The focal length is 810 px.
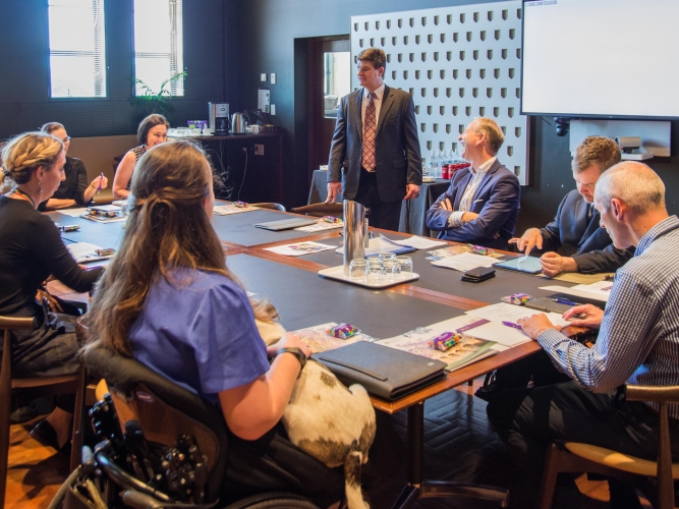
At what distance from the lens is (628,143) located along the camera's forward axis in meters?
5.70

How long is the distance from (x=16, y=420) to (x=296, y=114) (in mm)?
5702

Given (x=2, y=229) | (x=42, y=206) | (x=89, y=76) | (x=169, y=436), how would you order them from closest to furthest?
(x=169, y=436)
(x=2, y=229)
(x=42, y=206)
(x=89, y=76)

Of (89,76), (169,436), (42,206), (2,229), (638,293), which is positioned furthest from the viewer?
(89,76)

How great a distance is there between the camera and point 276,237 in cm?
402

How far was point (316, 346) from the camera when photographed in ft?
7.43

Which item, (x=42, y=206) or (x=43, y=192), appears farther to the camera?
(x=42, y=206)

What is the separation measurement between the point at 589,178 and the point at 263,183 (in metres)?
6.11

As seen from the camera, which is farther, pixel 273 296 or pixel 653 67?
pixel 653 67

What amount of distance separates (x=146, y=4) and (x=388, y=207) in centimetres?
462

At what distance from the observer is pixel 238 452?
1757 mm

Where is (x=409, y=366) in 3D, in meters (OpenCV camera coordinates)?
(0.18, 0.29, 2.05)

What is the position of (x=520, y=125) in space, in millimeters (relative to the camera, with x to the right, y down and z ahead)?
(1451, -1032, 6477)

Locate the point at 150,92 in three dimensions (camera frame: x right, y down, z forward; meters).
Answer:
(-2.05, -1.76, 8.69)

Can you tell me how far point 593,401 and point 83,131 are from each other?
708 centimetres

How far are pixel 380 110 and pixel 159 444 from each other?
12.9 feet

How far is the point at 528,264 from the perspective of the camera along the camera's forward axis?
3263 millimetres

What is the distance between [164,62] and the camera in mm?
8877

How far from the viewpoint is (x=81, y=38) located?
8.15 meters

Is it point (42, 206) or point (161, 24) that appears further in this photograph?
point (161, 24)

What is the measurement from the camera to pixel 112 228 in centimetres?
431

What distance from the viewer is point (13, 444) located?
3365 millimetres

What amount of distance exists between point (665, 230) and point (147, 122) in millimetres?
4031
